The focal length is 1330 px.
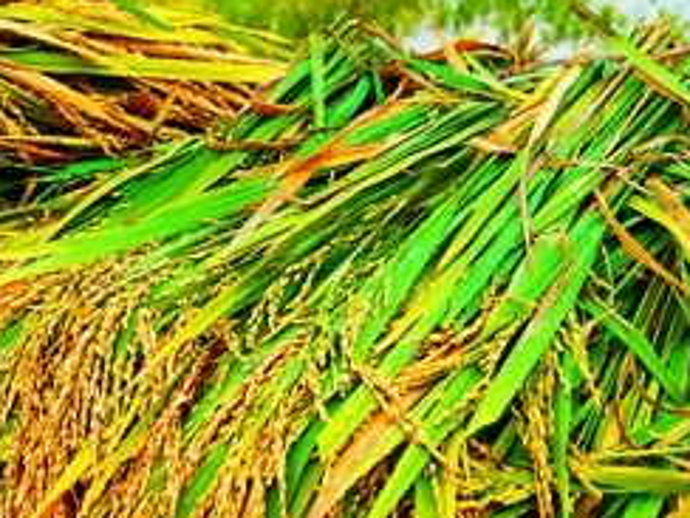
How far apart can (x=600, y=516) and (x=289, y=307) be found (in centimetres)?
42

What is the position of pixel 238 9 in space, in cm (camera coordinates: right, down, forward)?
(-63, -148, 787)

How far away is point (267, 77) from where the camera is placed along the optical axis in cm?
207

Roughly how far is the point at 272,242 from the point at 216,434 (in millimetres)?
250

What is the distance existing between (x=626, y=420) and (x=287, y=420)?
13.9 inches

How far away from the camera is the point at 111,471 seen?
146 centimetres

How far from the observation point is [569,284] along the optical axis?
143 cm

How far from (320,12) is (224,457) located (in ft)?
22.9

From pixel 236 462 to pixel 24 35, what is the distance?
97cm

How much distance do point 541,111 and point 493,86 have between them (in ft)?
0.36

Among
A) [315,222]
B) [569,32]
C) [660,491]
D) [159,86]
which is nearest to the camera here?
[660,491]

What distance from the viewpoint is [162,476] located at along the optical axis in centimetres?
144

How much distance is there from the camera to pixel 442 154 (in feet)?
5.44

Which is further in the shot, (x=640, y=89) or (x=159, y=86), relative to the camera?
(x=159, y=86)

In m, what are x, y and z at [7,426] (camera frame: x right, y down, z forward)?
(-0.39, 0.19, 1.57)

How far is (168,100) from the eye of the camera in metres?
2.01

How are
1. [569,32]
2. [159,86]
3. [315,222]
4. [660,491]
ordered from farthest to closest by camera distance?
1. [569,32]
2. [159,86]
3. [315,222]
4. [660,491]

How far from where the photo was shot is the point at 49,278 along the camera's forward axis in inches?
65.0

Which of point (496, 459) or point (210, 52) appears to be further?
point (210, 52)

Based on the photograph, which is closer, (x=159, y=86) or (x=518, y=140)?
(x=518, y=140)

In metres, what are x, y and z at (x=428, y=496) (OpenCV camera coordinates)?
(0.08, 0.24, 1.34)

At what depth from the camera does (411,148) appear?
165cm

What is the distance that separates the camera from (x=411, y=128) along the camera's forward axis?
1.70 m
